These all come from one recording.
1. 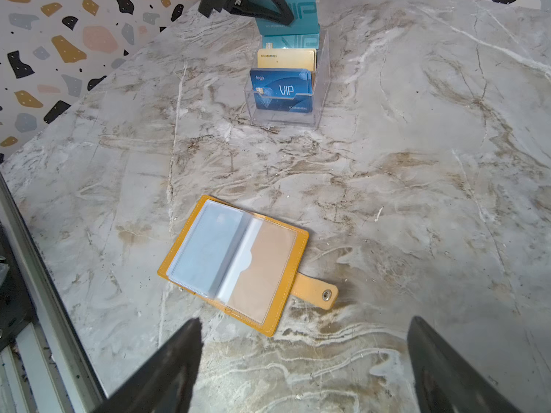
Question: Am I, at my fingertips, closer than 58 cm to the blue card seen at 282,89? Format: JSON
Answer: {"answer": true}

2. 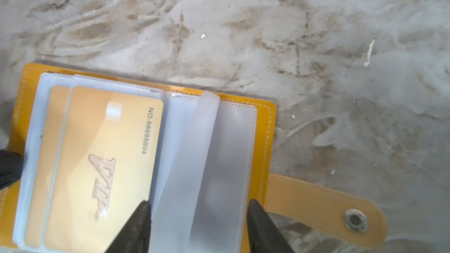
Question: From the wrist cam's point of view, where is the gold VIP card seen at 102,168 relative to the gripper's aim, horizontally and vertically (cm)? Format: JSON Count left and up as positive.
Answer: {"left_cm": 5.4, "up_cm": 0.2}

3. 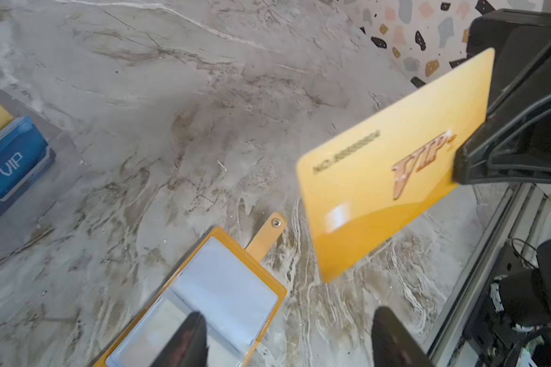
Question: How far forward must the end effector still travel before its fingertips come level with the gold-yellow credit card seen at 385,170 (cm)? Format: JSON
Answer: {"answer_cm": 3.2}

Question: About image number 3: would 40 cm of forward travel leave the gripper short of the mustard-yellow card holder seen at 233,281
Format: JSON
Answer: {"answer": false}

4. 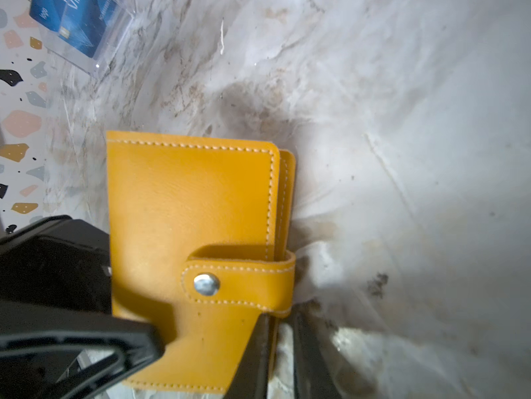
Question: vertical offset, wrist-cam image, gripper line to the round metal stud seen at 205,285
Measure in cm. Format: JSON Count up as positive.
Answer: {"up_cm": 2.0}

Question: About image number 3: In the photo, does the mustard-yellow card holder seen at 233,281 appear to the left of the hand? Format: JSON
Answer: {"answer": true}

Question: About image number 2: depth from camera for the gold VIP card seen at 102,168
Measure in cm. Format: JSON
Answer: {"answer_cm": 11.5}

